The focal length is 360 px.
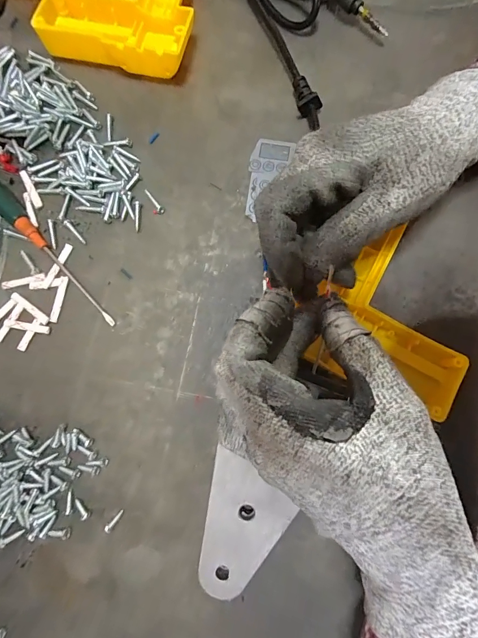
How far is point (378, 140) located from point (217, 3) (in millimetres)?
235

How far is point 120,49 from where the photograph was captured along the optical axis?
0.26m

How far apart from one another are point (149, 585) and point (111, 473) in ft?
0.23

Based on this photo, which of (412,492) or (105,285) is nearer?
(412,492)

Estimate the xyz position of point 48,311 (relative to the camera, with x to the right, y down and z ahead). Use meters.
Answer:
(-0.133, -0.006, 0.257)

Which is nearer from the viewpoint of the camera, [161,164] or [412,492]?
[412,492]

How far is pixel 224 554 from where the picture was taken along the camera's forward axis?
0.22m

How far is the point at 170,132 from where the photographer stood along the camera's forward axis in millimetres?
275

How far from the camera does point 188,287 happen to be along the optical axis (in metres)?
0.26

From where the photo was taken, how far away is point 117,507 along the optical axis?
0.24 meters

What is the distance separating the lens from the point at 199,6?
11.28 inches

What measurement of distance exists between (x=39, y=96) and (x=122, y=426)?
26.2cm

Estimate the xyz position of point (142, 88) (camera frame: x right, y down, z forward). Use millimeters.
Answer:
(-79, -189, 283)

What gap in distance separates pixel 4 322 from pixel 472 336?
321mm

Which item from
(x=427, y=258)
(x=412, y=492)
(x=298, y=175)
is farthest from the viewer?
(x=427, y=258)

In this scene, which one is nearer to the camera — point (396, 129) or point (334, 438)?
point (334, 438)

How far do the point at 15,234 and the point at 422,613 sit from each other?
1.046ft

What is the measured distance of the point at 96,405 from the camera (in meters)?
0.25

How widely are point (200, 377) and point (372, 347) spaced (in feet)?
0.40

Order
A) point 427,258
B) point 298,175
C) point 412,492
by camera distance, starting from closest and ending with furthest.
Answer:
point 412,492, point 298,175, point 427,258

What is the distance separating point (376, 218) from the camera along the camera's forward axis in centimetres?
17.6

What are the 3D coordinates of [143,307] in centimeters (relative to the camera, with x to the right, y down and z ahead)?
(-6.7, -0.9, 25.7)

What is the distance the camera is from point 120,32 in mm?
279
